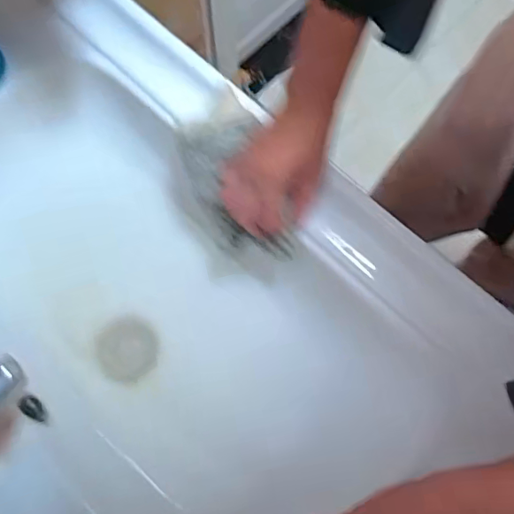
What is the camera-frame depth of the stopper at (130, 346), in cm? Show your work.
Opposite edges: (127, 315), (127, 385)
Real span across the line of sight ≈ 8.1 cm
Span in pixels = 385 - 315 = 70 px
Focal length ≈ 500 px
Distance from the camera = focal length · real span / span in pixels = 500 · 8.1 / 70 = 57.9 cm
